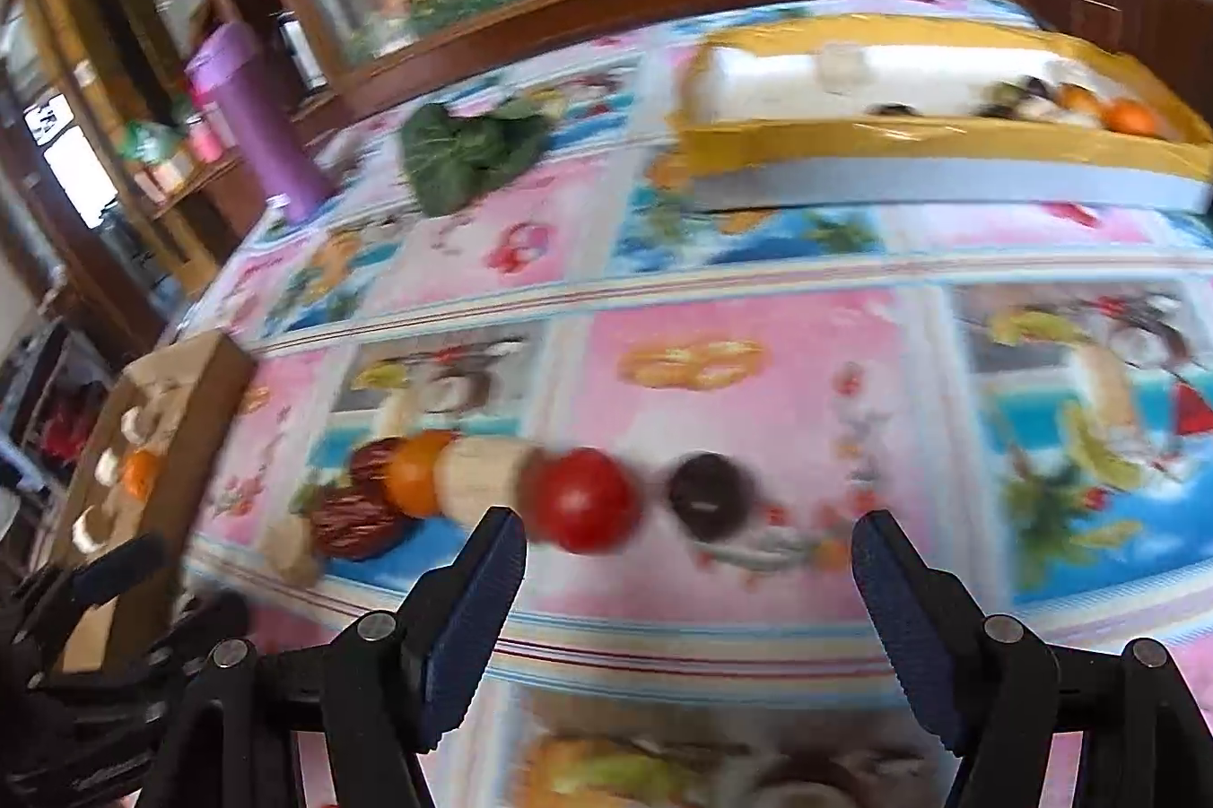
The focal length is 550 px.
The width across the tomato at (588,499) works out to 3.3 cm.
Comparing how far the tomato at (588,499) and the yellow box at (946,136) are from the camera, the farther is the yellow box.
